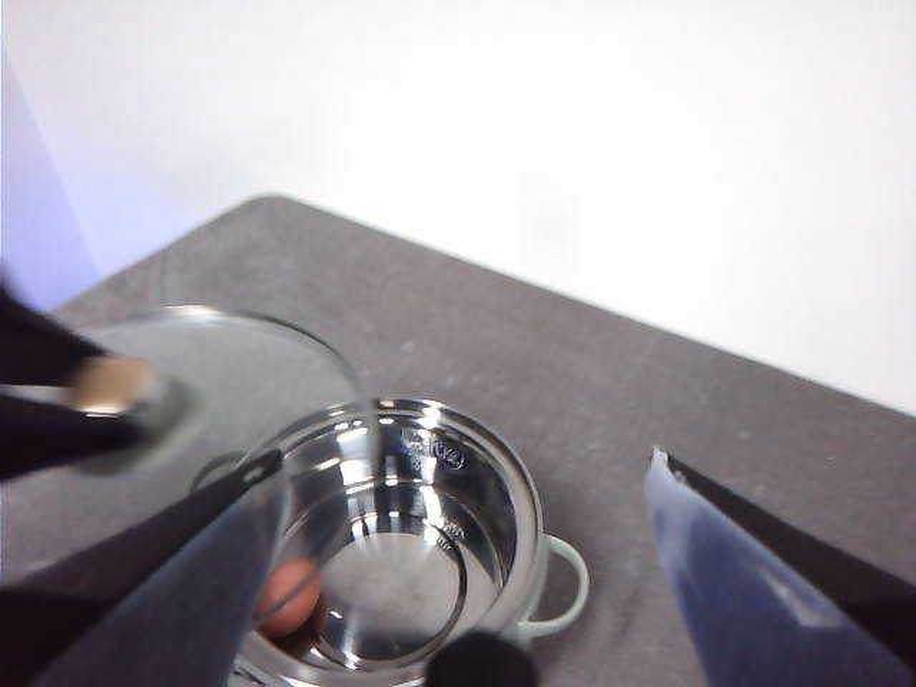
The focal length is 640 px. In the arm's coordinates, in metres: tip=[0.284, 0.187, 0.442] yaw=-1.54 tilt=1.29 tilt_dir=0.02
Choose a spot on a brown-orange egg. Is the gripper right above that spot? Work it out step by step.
Brown-orange egg: pixel (292, 597)
Where the gripper would land: below the image
Offset right in the image ≈ -0.025 m
Offset up in the image ≈ -0.041 m, ignoring height (the point only appears above the landing spot because of the viewpoint)
Image right, in the arm's axes = (cos(yaw), sin(yaw)) = (cos(-1.54), sin(-1.54)) = (0.031, -1.000)
Image up, in the arm's axes = (-sin(yaw), cos(yaw)) = (1.000, 0.031)
Move = offset right × image right + offset up × image up = -0.025 × (0.031, -1.000) + (-0.041) × (1.000, 0.031) = (-0.042, 0.024) m
New position = tip + move = (0.284, 0.187) + (-0.042, 0.024) = (0.242, 0.211) m
Length of the move = √((-0.042)² + 0.024²) = 0.048 m
Lined up (within 0.02 m)? 0.048 ≥ 0.02, so no
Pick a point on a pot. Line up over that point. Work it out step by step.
Pot: pixel (534, 503)
Where the gripper would land: below the image
Offset right in the image ≈ 0.067 m
Offset up in the image ≈ 0.213 m
Image right, in the arm's axes = (cos(yaw), sin(yaw)) = (cos(-1.54), sin(-1.54)) = (0.031, -1.000)
Image up, in the arm's axes = (-sin(yaw), cos(yaw)) = (1.000, 0.031)
Move = offset right × image right + offset up × image up = 0.067 × (0.031, -1.000) + 0.213 × (1.000, 0.031) = (0.215, -0.060) m
New position = tip + move = (0.284, 0.187) + (0.215, -0.060) = (0.499, 0.127) m
Length of the move = √(0.215² + (-0.060)²) = 0.223 m
Lined up before the move (within 0.02 m)? 0.223 ≥ 0.02, so no
